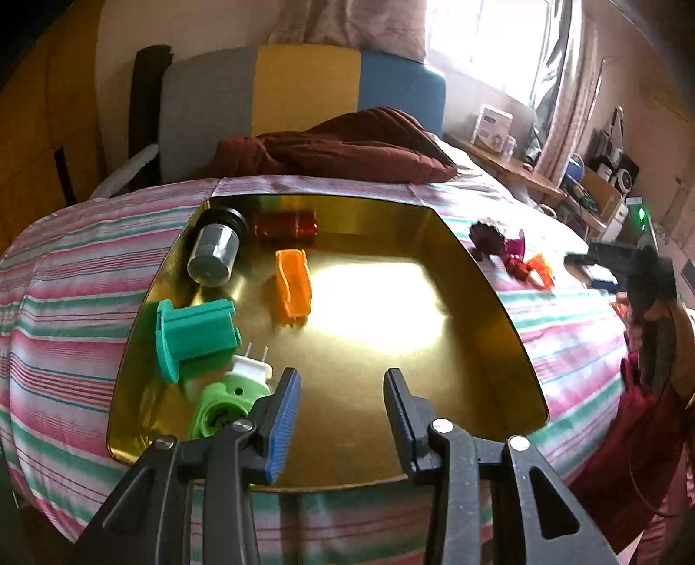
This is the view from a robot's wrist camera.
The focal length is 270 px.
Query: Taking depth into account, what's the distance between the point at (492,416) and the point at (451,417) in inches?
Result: Approx. 1.6 inches
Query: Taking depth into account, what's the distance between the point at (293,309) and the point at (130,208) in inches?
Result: Approx. 15.2 inches
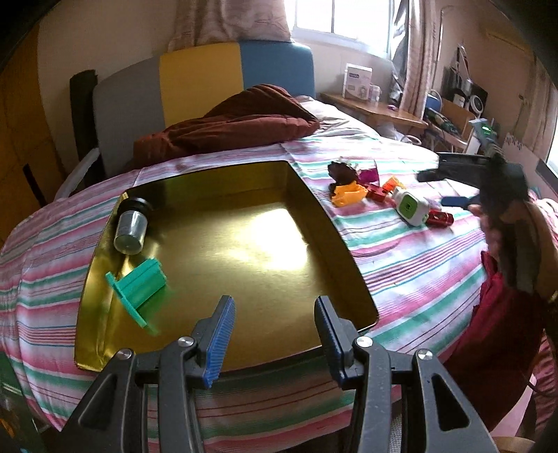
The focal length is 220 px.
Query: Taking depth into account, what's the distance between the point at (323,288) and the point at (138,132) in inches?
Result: Approx. 39.6 inches
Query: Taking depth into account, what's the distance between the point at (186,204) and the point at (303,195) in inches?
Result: Approx. 7.3 inches
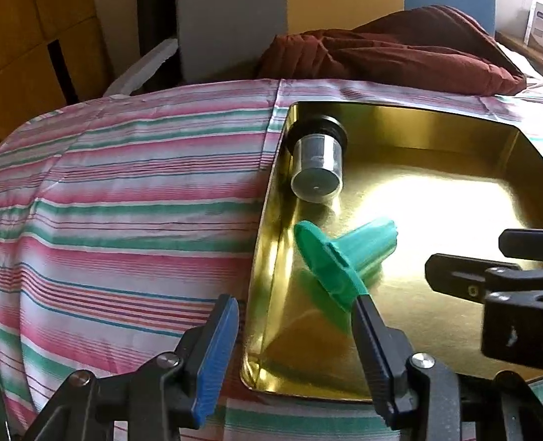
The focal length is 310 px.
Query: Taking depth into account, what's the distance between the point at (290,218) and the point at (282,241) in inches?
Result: Approx. 1.1 inches
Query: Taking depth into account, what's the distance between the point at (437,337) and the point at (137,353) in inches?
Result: Approx. 8.3 inches
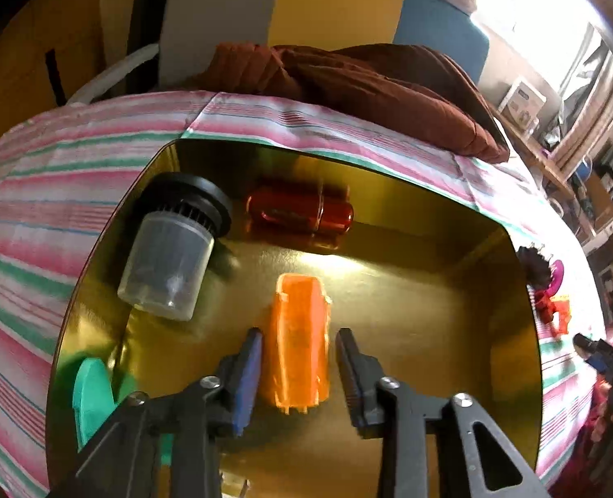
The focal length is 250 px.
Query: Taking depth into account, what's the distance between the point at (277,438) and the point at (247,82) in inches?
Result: Approx. 14.8 inches
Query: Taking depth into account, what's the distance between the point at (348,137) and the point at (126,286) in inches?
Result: Approx. 10.1 inches
